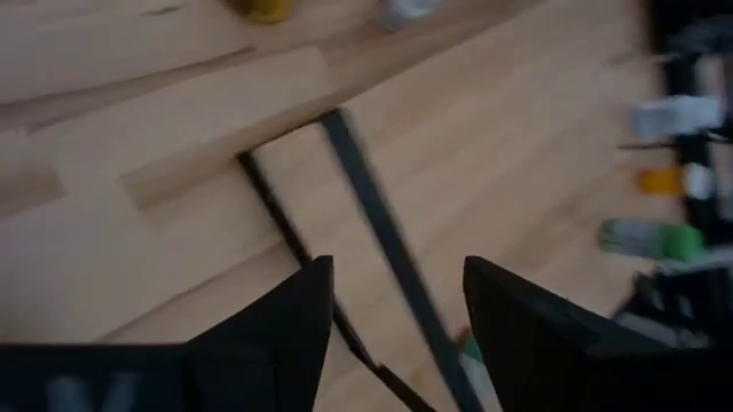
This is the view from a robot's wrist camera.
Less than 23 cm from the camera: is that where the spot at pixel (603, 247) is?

No.

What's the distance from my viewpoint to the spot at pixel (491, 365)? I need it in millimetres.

Depth: 86 mm.

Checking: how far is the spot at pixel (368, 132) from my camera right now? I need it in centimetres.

It's about 28.7 cm away.

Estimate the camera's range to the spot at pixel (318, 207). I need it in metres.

That's 0.275 m.

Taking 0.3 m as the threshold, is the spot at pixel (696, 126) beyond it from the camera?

Yes.

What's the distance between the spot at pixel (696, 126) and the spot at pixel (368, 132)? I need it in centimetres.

Estimated: 48.7 cm.

